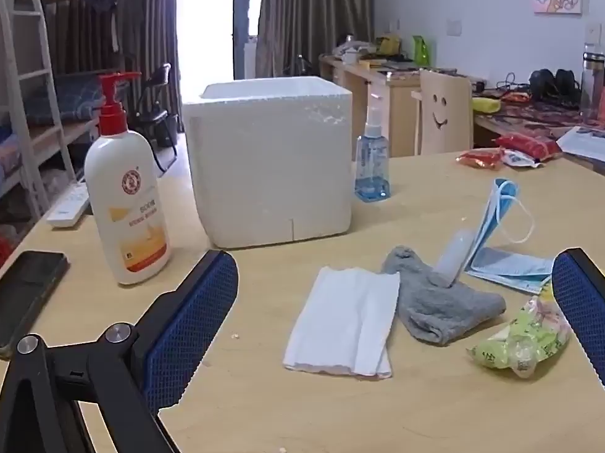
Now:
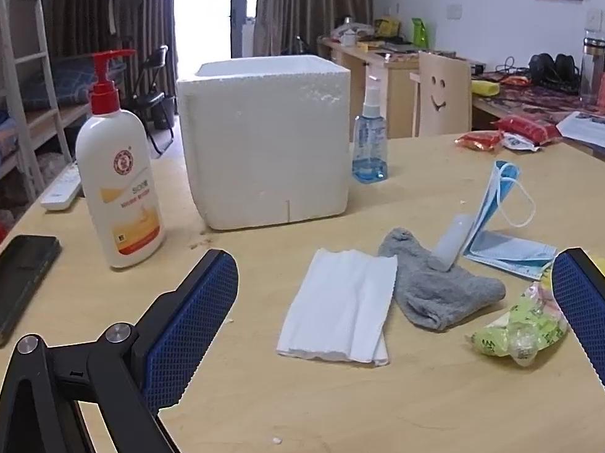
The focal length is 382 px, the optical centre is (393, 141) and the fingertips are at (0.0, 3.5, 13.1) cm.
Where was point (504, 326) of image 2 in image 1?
[504, 339]
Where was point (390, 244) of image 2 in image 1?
[393, 262]
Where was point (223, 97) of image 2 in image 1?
[228, 118]
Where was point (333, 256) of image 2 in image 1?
[337, 274]
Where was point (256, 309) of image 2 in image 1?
[262, 323]
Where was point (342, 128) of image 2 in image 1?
[345, 148]
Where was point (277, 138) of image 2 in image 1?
[281, 159]
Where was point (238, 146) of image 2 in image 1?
[243, 167]
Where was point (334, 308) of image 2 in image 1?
[338, 323]
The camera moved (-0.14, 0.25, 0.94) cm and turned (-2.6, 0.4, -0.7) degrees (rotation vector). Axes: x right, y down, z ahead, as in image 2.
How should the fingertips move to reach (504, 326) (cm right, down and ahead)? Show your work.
In image 1: (504, 339)
Lens distortion: too large to triangulate
Depth: about 23.4 cm
Right of the camera: about 7.7 cm
Down from the camera: about 12.9 cm
From the fingertips = (right, down, depth) - fingertips = (7.7, 12.9, 23.4) - (0.0, 3.5, 13.1) = (7.7, 9.4, 10.3) cm
Between the fingers? no
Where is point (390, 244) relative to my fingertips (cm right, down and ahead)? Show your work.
In image 1: (393, 262)
Lens distortion: small
Without the rotation = (393, 262) rotated by (2.6, -0.4, 0.7) degrees = (389, 243)
Parallax in x = 389 - 390 = -1 px, too small to triangulate
Depth: about 35.3 cm
Right of the camera: about -0.3 cm
Down from the camera: about 9.9 cm
From the fingertips = (right, down, depth) - fingertips = (-0.3, 9.9, 35.3) - (0.0, 3.5, 13.1) = (-0.3, 6.4, 22.2) cm
Between the fingers? no
